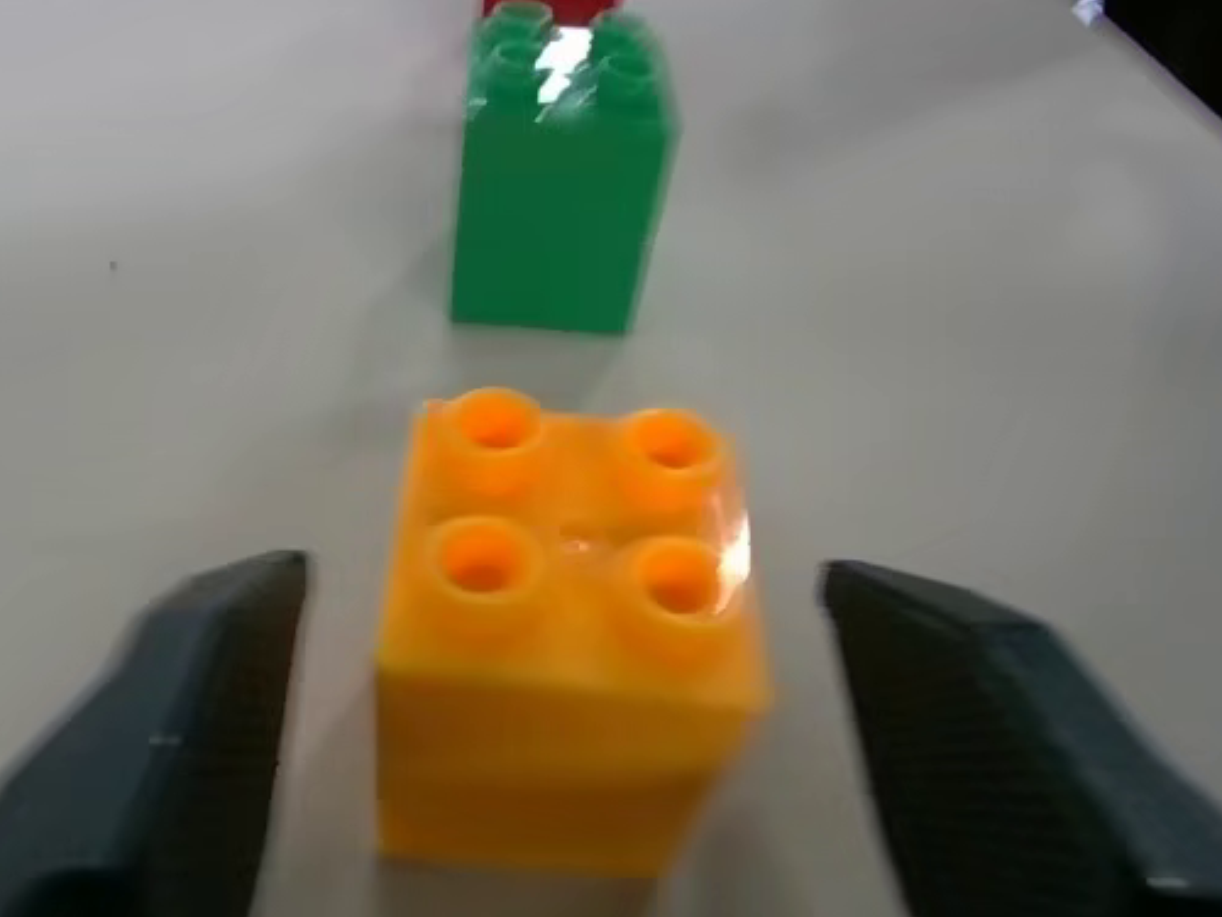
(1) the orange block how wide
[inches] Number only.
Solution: 1.3
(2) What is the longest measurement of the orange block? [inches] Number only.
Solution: 1.8
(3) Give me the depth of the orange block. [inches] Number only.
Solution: 3.1
